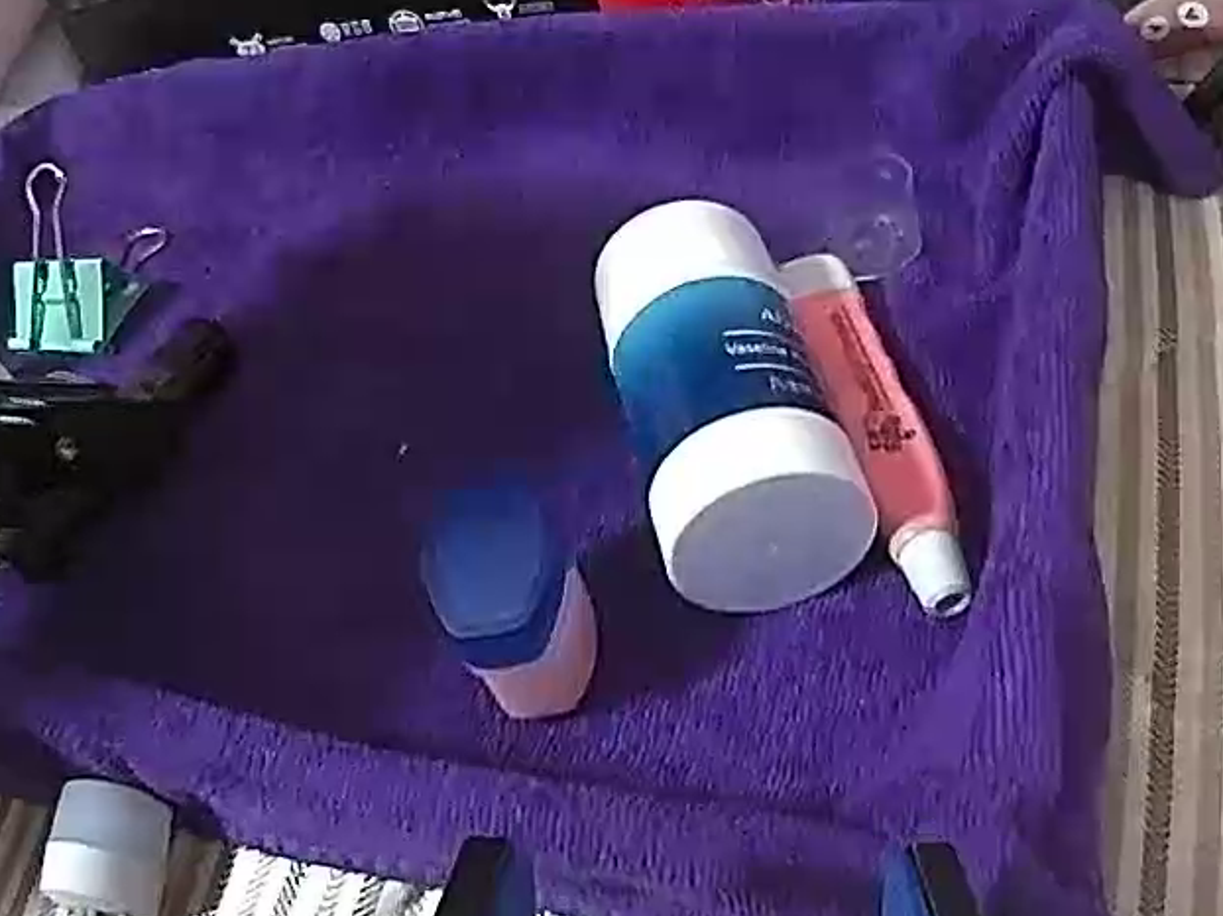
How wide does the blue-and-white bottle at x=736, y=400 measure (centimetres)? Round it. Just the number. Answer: 3
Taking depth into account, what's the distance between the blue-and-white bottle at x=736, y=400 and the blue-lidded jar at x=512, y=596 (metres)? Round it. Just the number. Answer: 0.05
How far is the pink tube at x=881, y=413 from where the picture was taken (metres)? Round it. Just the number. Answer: 0.22
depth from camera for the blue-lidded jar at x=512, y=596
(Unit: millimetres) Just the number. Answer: 181
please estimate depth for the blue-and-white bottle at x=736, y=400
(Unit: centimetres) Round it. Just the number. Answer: 19
